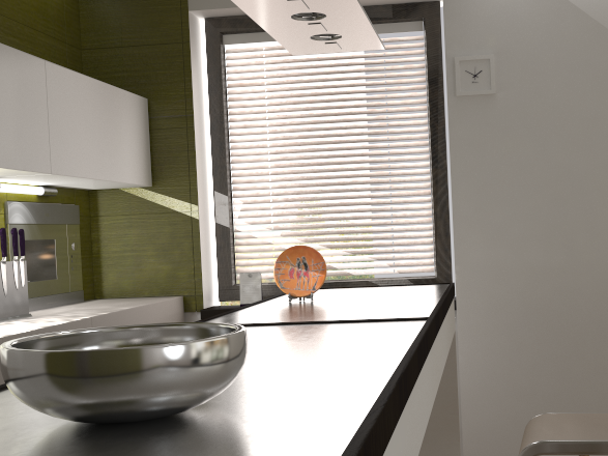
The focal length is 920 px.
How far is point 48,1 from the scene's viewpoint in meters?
4.39

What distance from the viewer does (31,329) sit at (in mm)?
3160

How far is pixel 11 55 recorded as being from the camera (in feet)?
11.0

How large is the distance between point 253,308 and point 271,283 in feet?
5.67

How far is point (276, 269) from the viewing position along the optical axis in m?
3.17

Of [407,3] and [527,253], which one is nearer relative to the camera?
[527,253]

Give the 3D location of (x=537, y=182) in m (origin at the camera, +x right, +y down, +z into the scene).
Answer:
(1.07, -0.21, 4.16)

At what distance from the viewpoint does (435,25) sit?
4518 mm

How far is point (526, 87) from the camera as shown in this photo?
4.17 meters

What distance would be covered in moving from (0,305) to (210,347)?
2.61 meters

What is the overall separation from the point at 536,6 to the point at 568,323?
1463 mm

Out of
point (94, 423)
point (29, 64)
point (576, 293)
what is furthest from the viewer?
point (576, 293)

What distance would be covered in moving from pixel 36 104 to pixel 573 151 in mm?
2301

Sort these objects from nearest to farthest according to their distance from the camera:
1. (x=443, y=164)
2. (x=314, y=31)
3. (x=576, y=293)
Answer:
(x=314, y=31)
(x=576, y=293)
(x=443, y=164)

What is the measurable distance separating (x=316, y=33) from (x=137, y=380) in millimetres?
2002

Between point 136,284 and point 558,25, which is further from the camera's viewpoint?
point 136,284

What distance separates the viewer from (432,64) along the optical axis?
452cm

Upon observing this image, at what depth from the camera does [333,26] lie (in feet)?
9.23

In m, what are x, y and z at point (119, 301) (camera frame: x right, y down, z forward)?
(-0.87, 0.35, 4.45)

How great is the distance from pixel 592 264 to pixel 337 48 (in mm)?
1741

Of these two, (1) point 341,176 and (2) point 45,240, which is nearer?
(2) point 45,240

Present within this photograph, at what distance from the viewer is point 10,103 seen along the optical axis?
332 cm

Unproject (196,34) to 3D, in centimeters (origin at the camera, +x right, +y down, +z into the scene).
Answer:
(-54, -97, 471)
